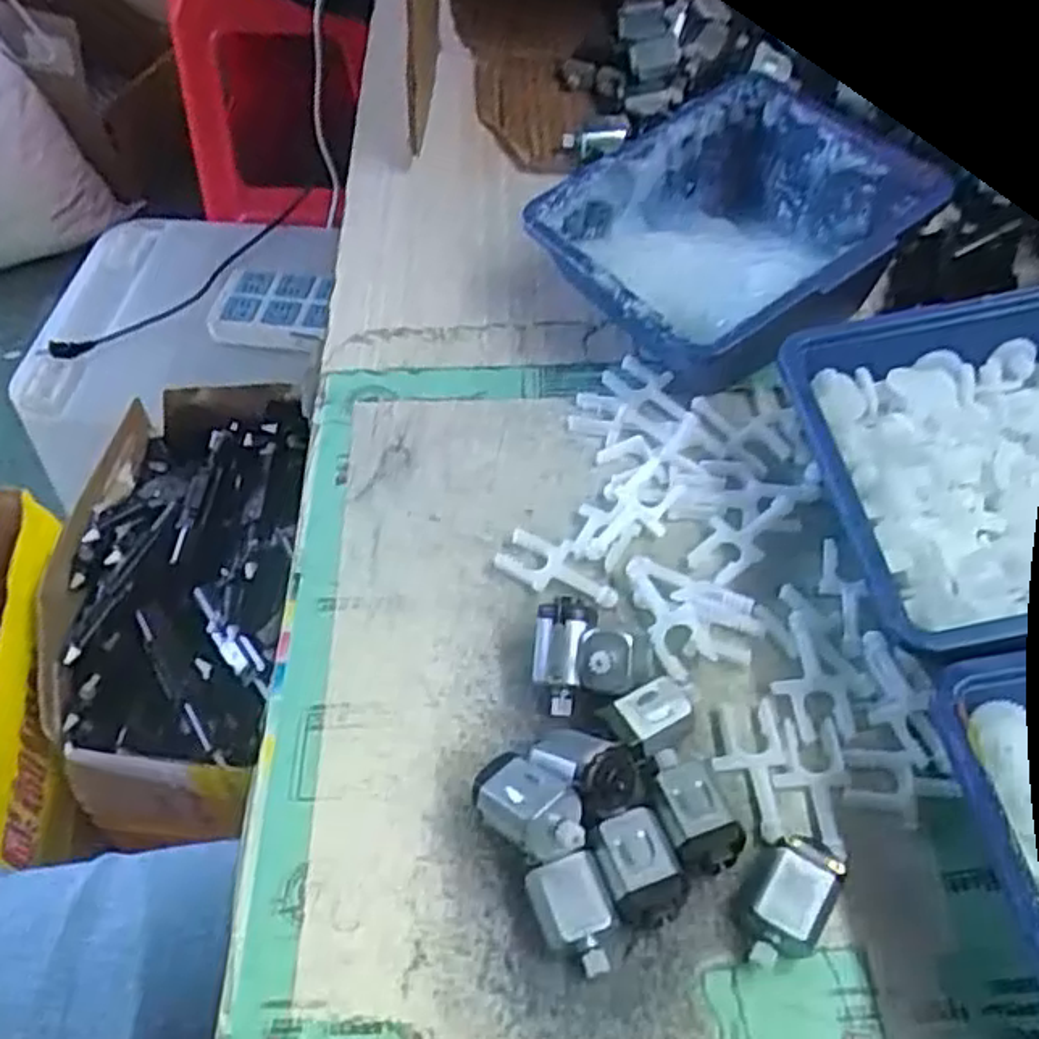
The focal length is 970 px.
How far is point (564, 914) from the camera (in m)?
0.236
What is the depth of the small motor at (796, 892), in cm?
24.6
